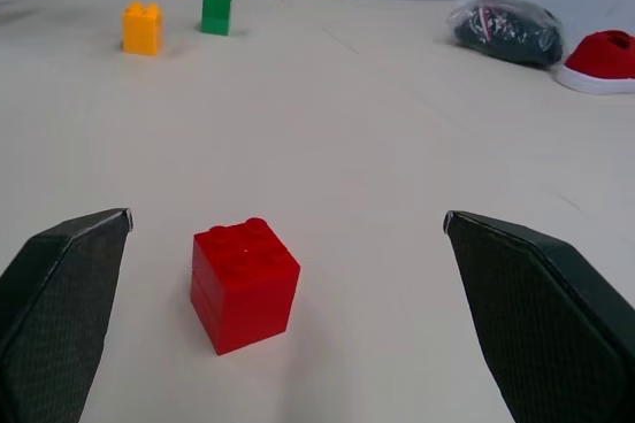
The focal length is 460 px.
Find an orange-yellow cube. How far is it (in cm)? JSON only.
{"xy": [143, 20], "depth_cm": 40.6}
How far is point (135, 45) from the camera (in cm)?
42.1
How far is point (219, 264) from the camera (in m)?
0.163
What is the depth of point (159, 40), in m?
0.435
